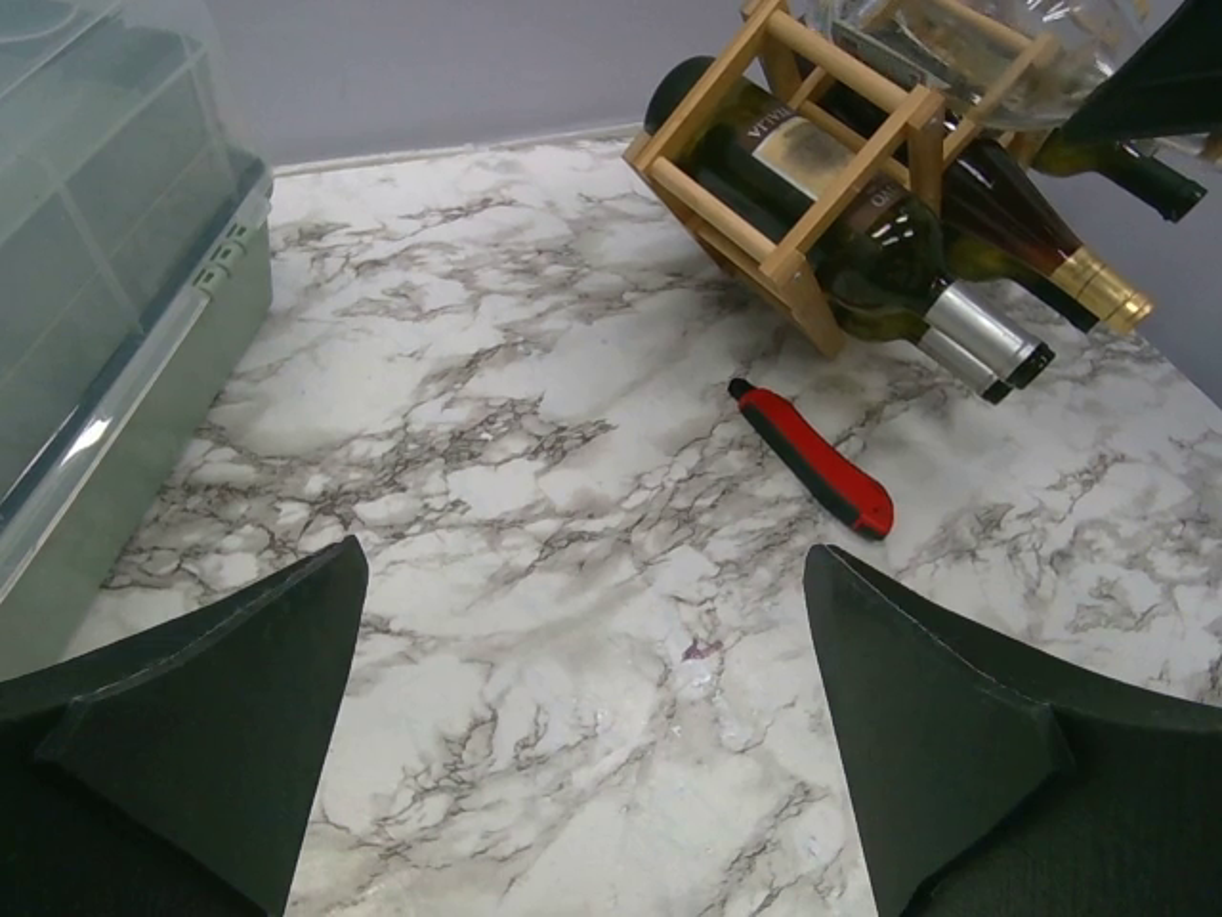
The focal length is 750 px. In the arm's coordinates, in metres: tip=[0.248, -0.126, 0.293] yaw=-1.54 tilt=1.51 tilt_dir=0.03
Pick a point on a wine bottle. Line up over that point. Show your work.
Wine bottle: pixel (875, 258)
Going straight down, the gripper lands at: (501, 837)
Offset right in the picture ≈ 0.177 m
Offset up in the picture ≈ 0.280 m
Picture right, in the arm's axes = (cos(yaw), sin(yaw)) = (cos(-1.54), sin(-1.54)) = (0.031, -1.000)
Picture up, in the arm's axes = (-sin(yaw), cos(yaw)) = (1.000, 0.031)
Move = offset right * picture right + offset up * picture up = 0.177 * (0.031, -1.000) + 0.280 * (1.000, 0.031) = (0.285, -0.168) m
Goal = tip + move = (0.248, -0.126) + (0.285, -0.168) = (0.533, -0.294) m
Length of the move = sqrt(0.285^2 + (-0.168)^2) = 0.331 m
Lined up already (within 0.02 m)? 0.331 >= 0.02, so no
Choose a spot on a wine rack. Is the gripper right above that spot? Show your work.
Wine rack: pixel (770, 37)
Going straight down, the gripper lands at: (501, 837)
Offset right in the picture ≈ 0.105 m
Offset up in the picture ≈ 0.389 m
Picture right, in the arm's axes = (cos(yaw), sin(yaw)) = (cos(-1.54), sin(-1.54)) = (0.031, -1.000)
Picture up, in the arm's axes = (-sin(yaw), cos(yaw)) = (1.000, 0.031)
Move = offset right * picture right + offset up * picture up = 0.105 * (0.031, -1.000) + 0.389 * (1.000, 0.031) = (0.392, -0.093) m
Goal = tip + move = (0.248, -0.126) + (0.392, -0.093) = (0.640, -0.219) m
Length of the move = sqrt(0.392^2 + (-0.093)^2) = 0.403 m
Lined up (within 0.02 m)? 0.403 >= 0.02, so no
